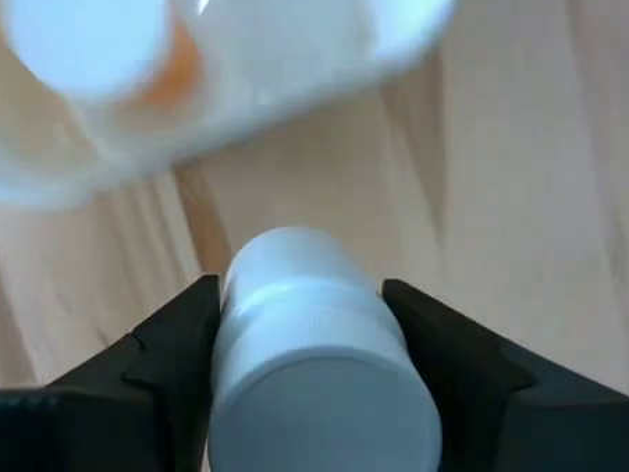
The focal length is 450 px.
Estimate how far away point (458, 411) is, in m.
0.073
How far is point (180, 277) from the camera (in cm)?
20.6
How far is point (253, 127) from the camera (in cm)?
19.6
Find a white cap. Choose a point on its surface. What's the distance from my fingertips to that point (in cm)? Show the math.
Where the fingertips would meet: at (309, 303), depth ≈ 11.0 cm
White cap: at (324, 408), depth ≈ 6.8 cm
Ahead = object depth - fingertip depth = 6.8 - 11.0 = -4.2 cm
Right of the fingertips ≈ -0.1 cm
Down from the fingertips ≈ 0.9 cm
Total distance = √(ahead² + right² + down²) = √((-4.2)² + (-0.1)² + 0.9²) = 4.3 cm
